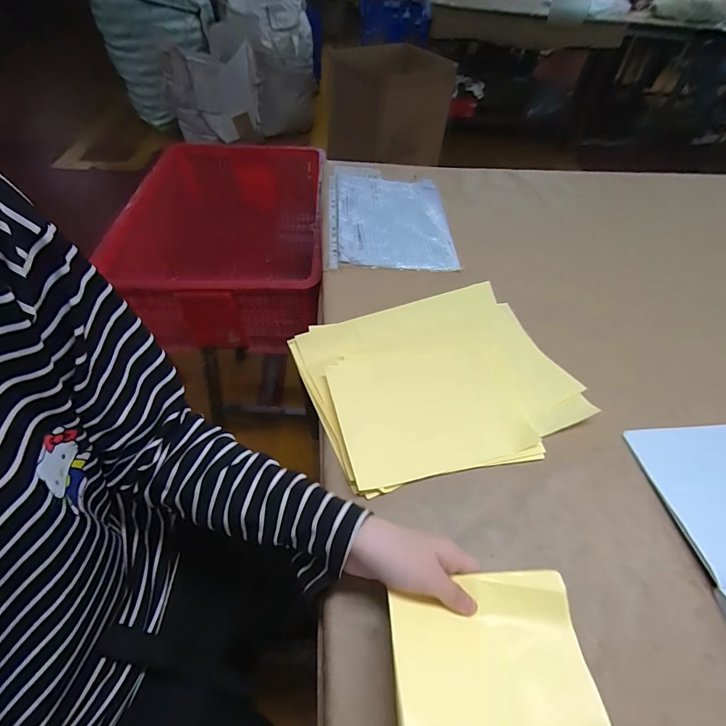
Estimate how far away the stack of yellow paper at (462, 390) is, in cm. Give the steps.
Opposite edges: (334, 454), (585, 387)
Actual size ≈ 32.9 cm
Apparent size = √((585 − 334)² + (454 − 387)²) = 260 px
Focal length ≈ 390 px
Distance from the camera = focal length × actual size / apparent size = 390 × 32.9 / 260 = 49.4 cm
